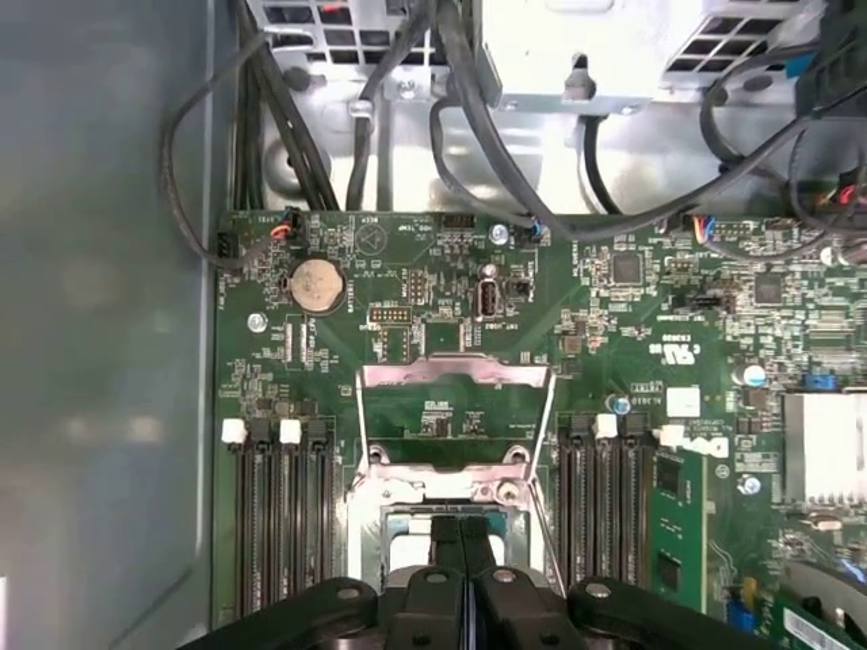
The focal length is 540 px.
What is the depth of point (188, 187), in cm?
19.1
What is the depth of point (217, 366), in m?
0.21
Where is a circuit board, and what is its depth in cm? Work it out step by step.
Location: (654, 331)
Edge pixels: (216, 416), (783, 429)
Apparent size = √((783 - 216)² + (429 - 416)²) = 567 px
Physical size ≈ 22.5 cm
Depth = focal length × physical size / apparent size = 540 × 22.5 / 567 = 21.4 cm
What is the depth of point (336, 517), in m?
0.21
